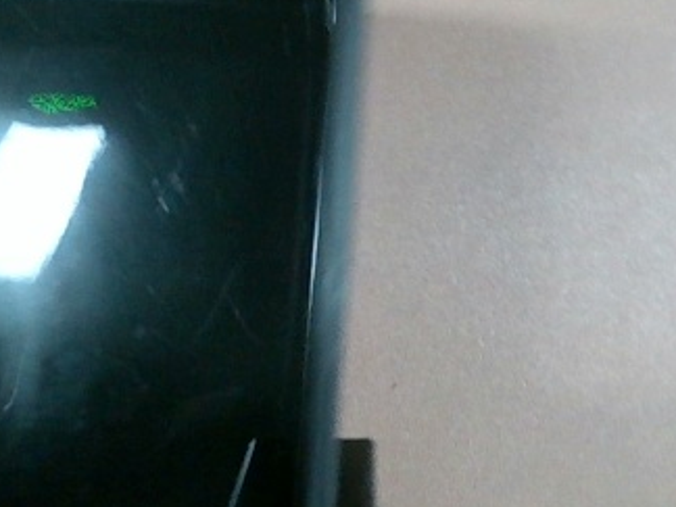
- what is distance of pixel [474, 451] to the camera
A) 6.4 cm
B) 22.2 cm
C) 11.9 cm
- B)
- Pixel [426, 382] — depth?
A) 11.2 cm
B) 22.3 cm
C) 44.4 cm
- B)
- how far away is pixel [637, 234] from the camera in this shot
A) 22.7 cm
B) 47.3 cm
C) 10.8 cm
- A)
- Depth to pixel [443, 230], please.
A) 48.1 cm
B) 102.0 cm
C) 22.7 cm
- C)
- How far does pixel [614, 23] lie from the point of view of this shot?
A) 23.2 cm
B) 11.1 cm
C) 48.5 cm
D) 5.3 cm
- A)
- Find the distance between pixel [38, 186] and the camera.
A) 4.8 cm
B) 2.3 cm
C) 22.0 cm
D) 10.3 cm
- C)
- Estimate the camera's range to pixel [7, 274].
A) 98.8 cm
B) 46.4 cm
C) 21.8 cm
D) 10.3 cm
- C)
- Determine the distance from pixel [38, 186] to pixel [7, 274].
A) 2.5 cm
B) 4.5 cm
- A)
